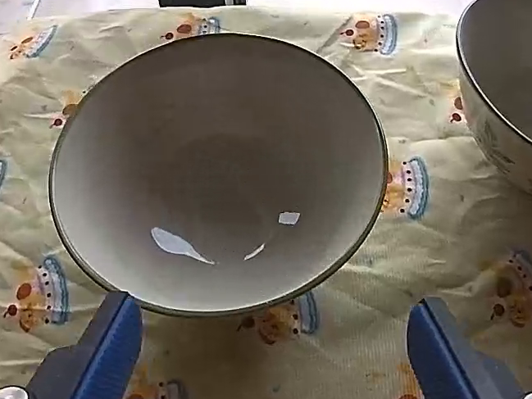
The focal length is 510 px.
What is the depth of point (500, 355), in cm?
20.3
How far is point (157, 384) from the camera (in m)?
0.199
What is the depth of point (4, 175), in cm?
25.9
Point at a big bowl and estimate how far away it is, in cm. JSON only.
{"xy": [217, 176], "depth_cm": 22.7}
